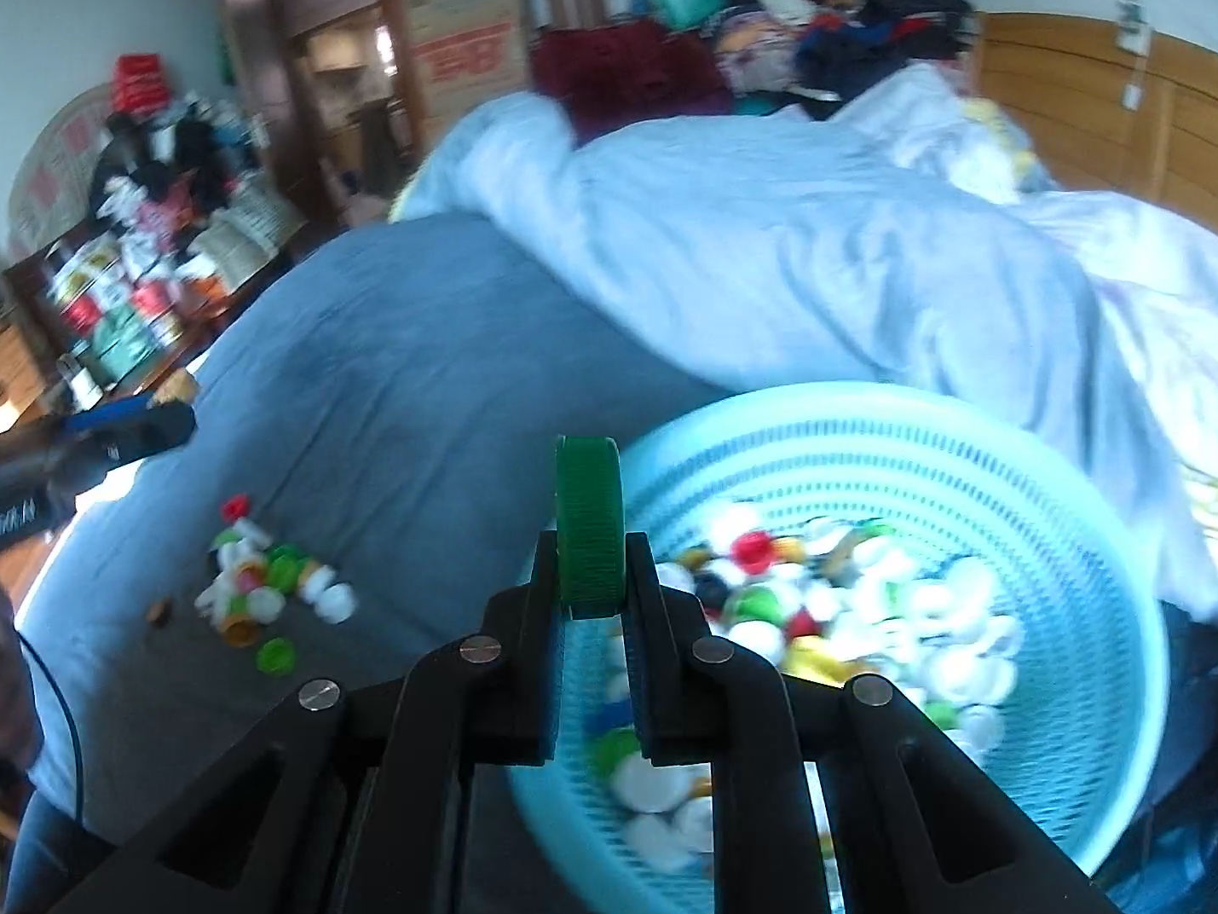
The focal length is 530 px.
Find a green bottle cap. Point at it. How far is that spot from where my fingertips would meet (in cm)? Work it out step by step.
Where the fingertips would meet: at (586, 556), depth ≈ 12.9 cm
Green bottle cap: at (589, 530), depth ≈ 10.4 cm
Ahead = object depth - fingertip depth = 10.4 - 12.9 = -2.5 cm
Right of the fingertips ≈ 0.0 cm
Down from the fingertips ≈ -1.3 cm
Total distance = √(ahead² + right² + down²) = √((-2.5)² + 0.0² + (-1.3)²) = 2.8 cm
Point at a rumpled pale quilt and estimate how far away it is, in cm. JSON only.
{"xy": [806, 223], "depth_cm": 59.9}
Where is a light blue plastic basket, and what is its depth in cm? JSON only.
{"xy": [1019, 496], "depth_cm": 24.8}
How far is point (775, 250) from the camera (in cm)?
58.6
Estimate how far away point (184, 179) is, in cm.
129.8
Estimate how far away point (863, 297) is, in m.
0.460
